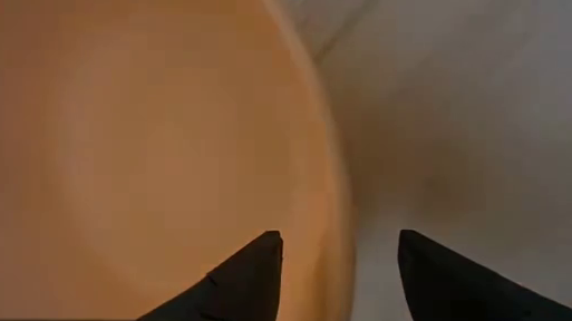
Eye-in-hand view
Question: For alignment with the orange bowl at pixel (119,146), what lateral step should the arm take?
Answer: left: 9.1 centimeters

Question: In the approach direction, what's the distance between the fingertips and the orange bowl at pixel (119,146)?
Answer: 5.1 centimeters

